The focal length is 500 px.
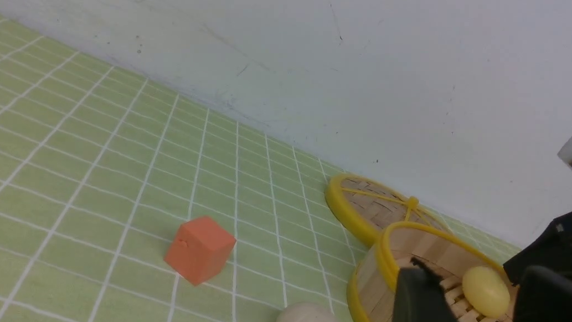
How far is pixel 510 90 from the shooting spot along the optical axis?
0.824 metres

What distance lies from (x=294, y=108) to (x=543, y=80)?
0.404 meters

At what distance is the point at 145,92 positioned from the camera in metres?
0.714

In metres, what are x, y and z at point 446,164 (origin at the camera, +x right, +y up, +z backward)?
(0.280, -0.006, -0.878)

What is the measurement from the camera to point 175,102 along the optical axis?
29.19 inches

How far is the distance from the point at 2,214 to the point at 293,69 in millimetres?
505

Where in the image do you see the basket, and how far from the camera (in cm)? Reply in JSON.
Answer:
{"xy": [382, 250], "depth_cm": 45.8}

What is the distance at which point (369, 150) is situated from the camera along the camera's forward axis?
85.0 centimetres

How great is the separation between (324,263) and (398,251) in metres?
0.088

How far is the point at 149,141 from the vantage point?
57.7 centimetres

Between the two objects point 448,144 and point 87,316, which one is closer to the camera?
point 87,316

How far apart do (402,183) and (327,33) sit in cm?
30.2

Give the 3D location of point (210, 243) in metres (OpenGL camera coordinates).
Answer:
(-0.057, -0.062, -0.378)

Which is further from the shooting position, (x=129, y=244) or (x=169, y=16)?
(x=169, y=16)

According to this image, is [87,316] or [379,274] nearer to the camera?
[87,316]

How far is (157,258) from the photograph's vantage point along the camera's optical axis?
1.291 feet

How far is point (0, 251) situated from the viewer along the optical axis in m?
0.319

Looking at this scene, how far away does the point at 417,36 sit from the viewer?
0.768 metres
